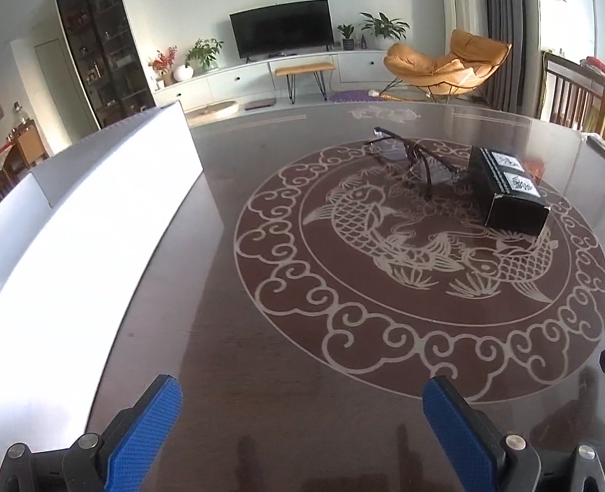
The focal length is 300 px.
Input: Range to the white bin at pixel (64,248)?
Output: Along the camera's viewing axis, the white bin at pixel (64,248) is 5.9 in out.
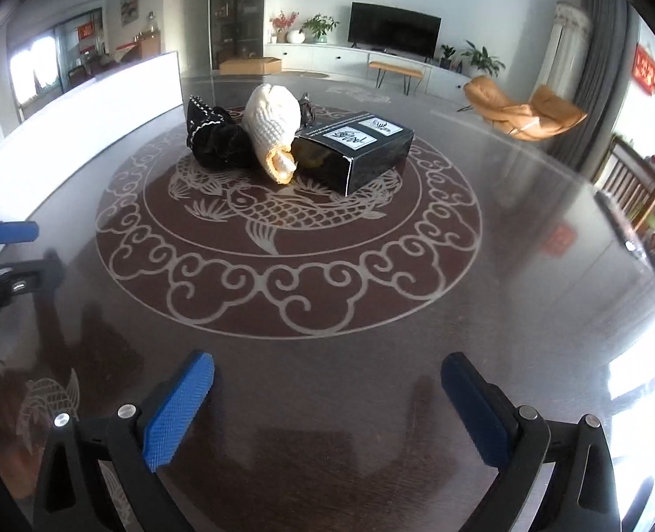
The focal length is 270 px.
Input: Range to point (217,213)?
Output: Along the camera's viewing axis, point (217,213) is 6.9 in out.
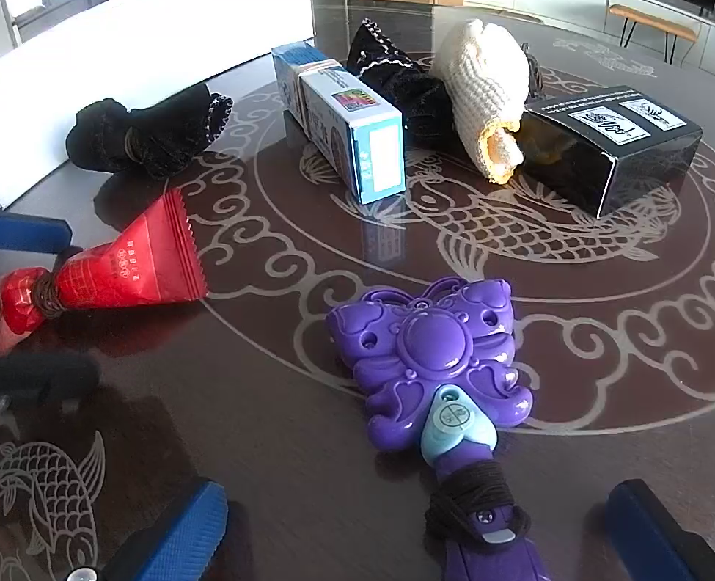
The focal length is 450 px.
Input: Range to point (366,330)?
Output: Along the camera's viewing axis, point (366,330) is 5.2 in out.
